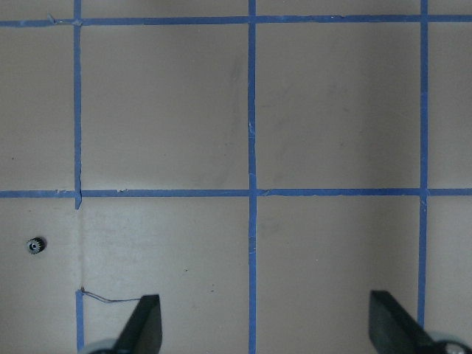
Tell me the sideways offset of the small dark toothed bearing gear relative to the end effector. I need it in millimetres.
left 293
In the approach direction, what's the distance between the fingertips and the small dark toothed bearing gear? I need it in millimetres. Just the number.
312
